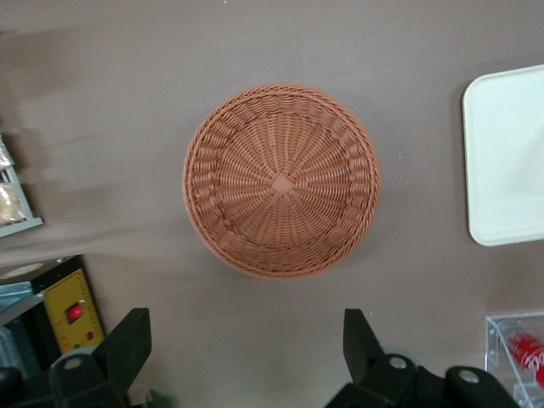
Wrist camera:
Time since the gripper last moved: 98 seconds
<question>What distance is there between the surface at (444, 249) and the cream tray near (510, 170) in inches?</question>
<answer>6.3 inches</answer>
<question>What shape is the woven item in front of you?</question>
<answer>It is round.</answer>
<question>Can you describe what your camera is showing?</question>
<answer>A wicker basket sits on a grey surface with a pale tray to its right, a black and yellow device with a red switch at lower left, a red item in a clear container at lower right, and dark gripper fingers at the bottom edge.</answer>
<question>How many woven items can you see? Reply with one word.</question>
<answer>One</answer>
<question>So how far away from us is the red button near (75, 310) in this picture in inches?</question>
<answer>21.7 inches</answer>
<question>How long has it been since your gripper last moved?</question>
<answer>It has been 98 seconds since my gripper last moved.</answer>
